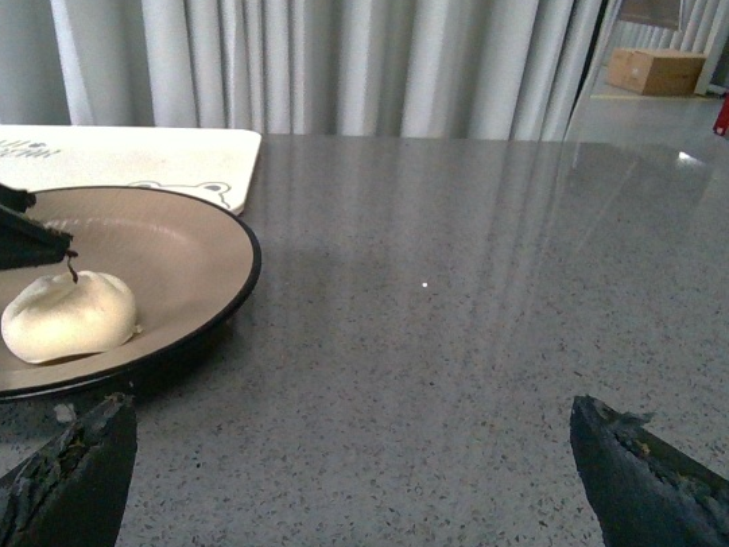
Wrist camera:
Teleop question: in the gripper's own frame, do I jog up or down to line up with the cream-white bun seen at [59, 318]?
Down.
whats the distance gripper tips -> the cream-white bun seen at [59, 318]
Around 0.173 m.
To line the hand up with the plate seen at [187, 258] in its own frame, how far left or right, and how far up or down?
Left 0.076 m / down 0.077 m.
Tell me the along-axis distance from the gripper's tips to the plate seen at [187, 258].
Around 0.217 m.
